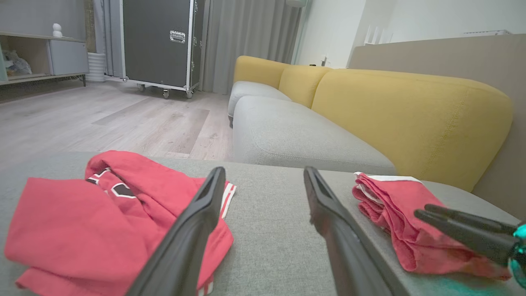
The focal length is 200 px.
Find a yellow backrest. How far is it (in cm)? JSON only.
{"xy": [433, 119], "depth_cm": 66.7}
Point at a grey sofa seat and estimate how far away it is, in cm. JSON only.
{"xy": [285, 137], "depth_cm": 70.2}
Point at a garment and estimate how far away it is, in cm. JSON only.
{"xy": [88, 227], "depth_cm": 17.3}
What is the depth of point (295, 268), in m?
0.20
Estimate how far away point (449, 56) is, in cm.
92.6
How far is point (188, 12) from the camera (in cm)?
204.8
